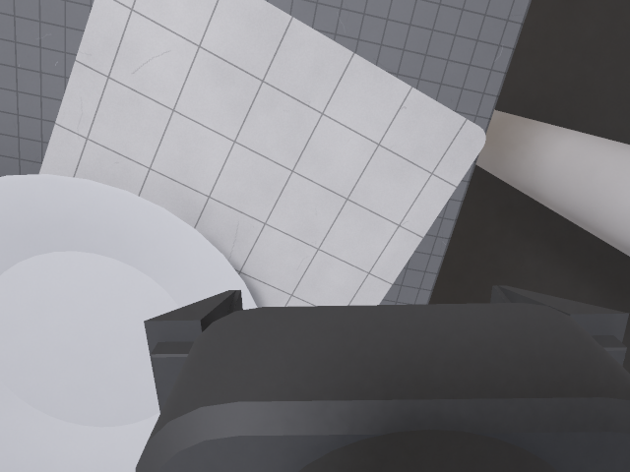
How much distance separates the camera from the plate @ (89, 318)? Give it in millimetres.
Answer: 270
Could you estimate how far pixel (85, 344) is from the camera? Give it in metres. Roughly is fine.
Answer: 0.28
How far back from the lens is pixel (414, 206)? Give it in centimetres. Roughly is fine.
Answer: 25
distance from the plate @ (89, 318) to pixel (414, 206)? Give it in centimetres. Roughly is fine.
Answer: 21
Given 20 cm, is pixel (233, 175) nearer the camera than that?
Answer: no
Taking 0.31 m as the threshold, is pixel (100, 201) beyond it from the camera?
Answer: no
